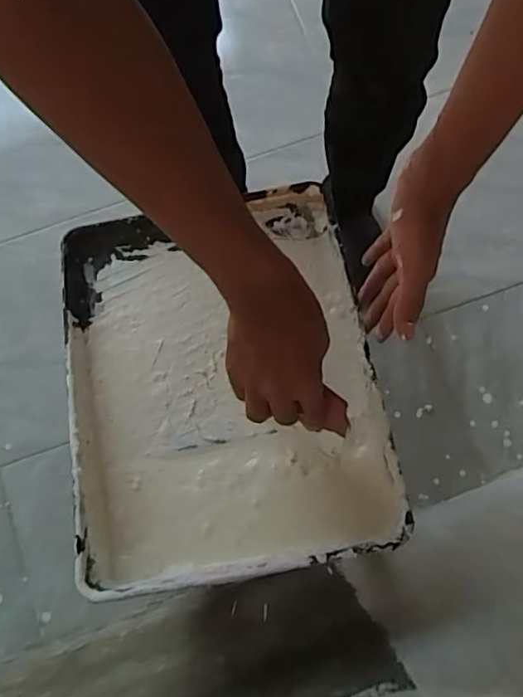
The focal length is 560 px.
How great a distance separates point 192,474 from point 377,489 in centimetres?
17.2

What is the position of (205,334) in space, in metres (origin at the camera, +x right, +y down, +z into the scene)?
(-0.055, -0.014, 0.560)

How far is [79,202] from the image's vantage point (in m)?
1.03

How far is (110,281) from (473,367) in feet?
2.22

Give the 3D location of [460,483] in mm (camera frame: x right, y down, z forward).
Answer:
(337, 228, 953)

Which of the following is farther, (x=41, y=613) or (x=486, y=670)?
(x=41, y=613)

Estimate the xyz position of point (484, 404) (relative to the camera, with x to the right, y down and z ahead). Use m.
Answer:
(0.388, 0.097, 0.977)

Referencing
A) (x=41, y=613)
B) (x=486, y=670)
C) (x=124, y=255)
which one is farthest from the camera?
(x=41, y=613)

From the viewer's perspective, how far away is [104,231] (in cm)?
57.4

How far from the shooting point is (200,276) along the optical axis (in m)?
0.57

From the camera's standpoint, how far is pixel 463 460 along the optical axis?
3.164 ft

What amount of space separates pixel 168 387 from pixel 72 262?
6.30 inches

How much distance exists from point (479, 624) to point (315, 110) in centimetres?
95.7

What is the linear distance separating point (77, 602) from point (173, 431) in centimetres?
57.0

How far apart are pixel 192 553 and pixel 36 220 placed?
0.76 m

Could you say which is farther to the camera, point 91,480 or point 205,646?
point 205,646

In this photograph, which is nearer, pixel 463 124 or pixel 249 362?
pixel 463 124

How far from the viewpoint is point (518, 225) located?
3.339 feet

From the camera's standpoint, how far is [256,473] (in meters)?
0.53

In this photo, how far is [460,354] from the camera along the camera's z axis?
98.9 cm

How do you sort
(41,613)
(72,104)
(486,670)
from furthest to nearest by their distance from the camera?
(41,613), (486,670), (72,104)

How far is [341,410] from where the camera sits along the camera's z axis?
45.6 cm

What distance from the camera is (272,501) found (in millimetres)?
521
